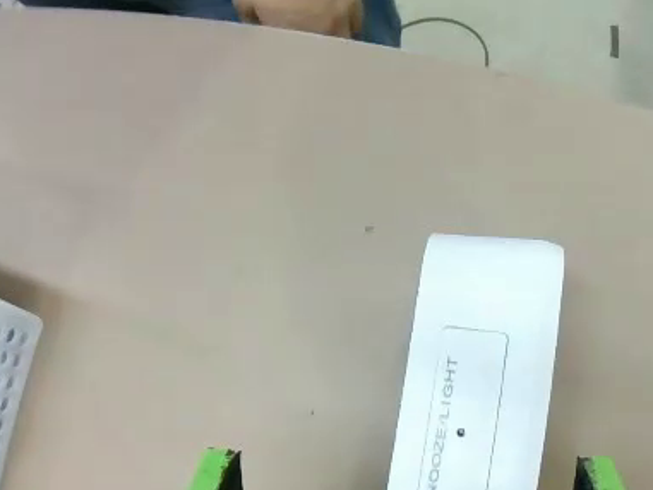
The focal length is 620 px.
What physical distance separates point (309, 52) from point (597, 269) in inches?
7.08

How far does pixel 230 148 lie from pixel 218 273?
2.58 inches

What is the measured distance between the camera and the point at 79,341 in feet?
1.041

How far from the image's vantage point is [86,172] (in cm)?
34.8

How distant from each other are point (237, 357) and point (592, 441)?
0.524 ft

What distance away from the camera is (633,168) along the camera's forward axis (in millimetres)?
244

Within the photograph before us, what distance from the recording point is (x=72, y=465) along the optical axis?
0.300 m

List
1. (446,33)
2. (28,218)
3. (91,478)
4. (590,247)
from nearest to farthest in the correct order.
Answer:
(590,247) → (91,478) → (28,218) → (446,33)

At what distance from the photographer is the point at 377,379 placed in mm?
258

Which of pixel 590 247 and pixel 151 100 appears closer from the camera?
pixel 590 247

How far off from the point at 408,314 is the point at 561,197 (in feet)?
0.269

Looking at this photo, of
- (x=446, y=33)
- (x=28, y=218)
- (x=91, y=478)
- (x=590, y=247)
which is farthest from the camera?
(x=446, y=33)

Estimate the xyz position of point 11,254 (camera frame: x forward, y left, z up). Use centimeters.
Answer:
(35.4, 19.5, -0.4)

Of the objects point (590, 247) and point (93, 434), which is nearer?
point (590, 247)

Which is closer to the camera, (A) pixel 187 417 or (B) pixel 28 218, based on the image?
(A) pixel 187 417

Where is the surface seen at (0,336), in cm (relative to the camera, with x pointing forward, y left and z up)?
(28.8, 16.7, -4.4)

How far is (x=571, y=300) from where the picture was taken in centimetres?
23.9

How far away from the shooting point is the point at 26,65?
1.310ft

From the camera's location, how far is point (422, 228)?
0.269 metres

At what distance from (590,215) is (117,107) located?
10.49 inches

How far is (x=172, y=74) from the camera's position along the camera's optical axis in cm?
34.4

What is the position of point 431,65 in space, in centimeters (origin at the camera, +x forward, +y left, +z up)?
(29.0, -4.9, 8.6)

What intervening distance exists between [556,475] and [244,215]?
18.5cm
